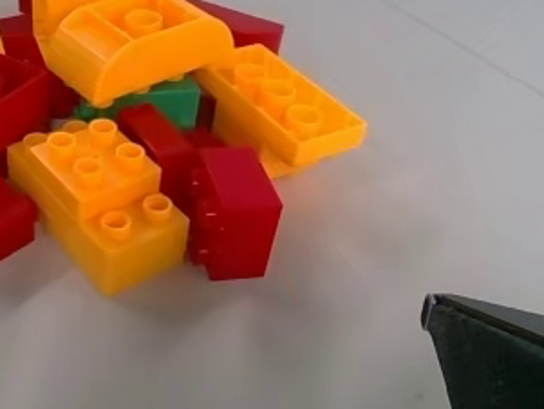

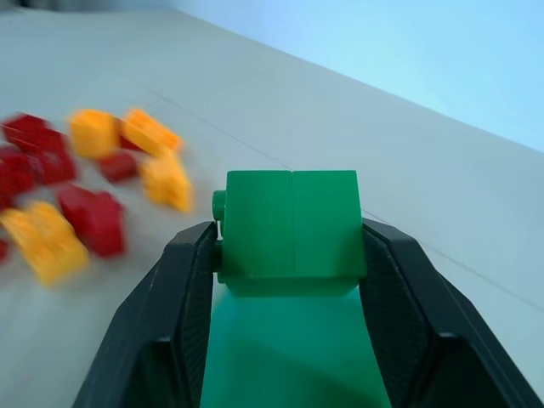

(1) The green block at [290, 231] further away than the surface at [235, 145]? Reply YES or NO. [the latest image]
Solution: NO
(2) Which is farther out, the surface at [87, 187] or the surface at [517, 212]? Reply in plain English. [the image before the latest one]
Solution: Between the surface at [87, 187] and the surface at [517, 212], the greater distance from the camera belongs to the surface at [517, 212].
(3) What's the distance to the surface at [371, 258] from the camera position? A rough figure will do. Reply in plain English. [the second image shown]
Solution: From the lens, the surface at [371, 258] is about 83 mm away.
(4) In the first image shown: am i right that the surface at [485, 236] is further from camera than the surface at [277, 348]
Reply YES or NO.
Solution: YES
